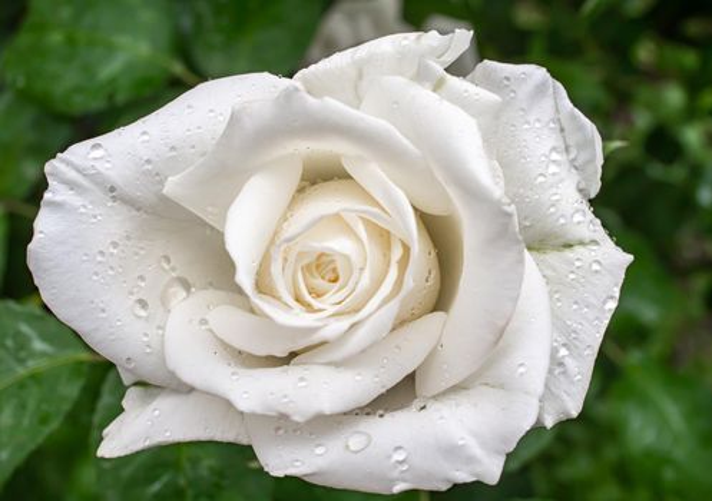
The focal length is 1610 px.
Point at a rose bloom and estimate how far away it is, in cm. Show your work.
Location: (343, 266)
Edge pixels: (33, 271), (626, 258)
Size in pixels = √((626 - 33)² + (271 - 258)²) = 593 px
Physical size ≈ 10.2 cm
Distance from the camera = focal length × physical size / size in pixels = 1610 × 10.2 / 593 = 27.7 cm
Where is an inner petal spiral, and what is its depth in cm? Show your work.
Location: (344, 255)
Edge pixels: (270, 244), (437, 268)
Size in pixels = √((437 - 270)² + (268 - 244)²) = 169 px
Physical size ≈ 2.9 cm
Distance from the camera = focal length × physical size / size in pixels = 1610 × 2.9 / 169 = 27.6 cm
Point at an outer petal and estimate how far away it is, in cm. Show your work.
Location: (557, 219)
Edge pixels: (529, 67), (578, 411)
Size in pixels = √((578 - 529)² + (411 - 67)²) = 347 px
Physical size ≈ 6.2 cm
Distance from the camera = focal length × physical size / size in pixels = 1610 × 6.2 / 347 = 28.8 cm
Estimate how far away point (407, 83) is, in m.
0.274
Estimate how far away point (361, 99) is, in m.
0.279
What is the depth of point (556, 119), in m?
0.289
